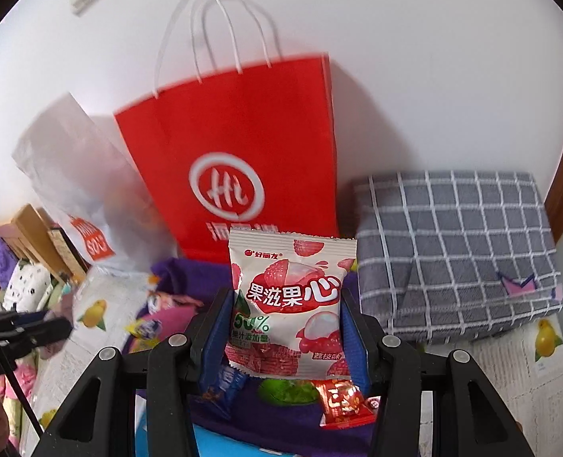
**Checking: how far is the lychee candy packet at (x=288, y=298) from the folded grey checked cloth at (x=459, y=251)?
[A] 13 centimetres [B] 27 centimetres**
B

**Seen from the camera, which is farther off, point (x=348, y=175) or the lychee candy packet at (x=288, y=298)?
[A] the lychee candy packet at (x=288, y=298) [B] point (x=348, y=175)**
B

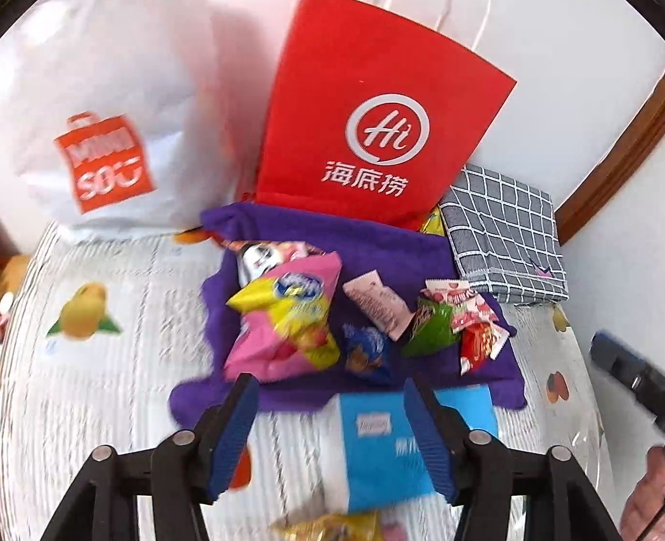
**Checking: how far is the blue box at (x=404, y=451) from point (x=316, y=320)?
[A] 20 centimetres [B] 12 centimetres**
B

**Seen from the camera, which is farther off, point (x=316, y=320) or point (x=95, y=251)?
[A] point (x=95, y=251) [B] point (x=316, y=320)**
A

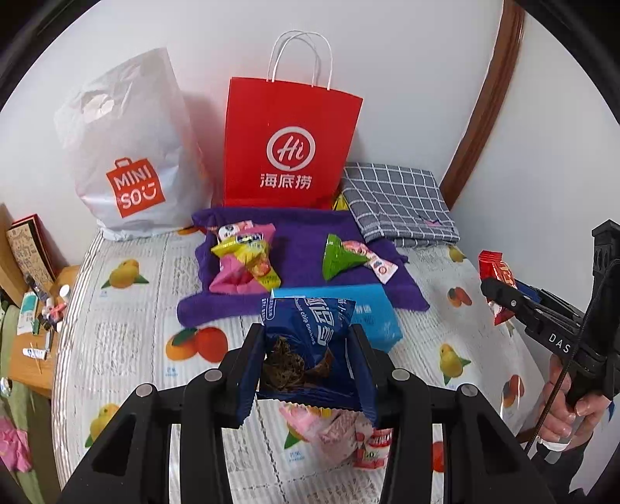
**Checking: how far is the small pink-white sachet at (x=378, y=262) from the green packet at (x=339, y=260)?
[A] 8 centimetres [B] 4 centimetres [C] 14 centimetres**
A

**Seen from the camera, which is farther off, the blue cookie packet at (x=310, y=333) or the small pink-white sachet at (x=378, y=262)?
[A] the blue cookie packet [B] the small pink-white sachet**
B

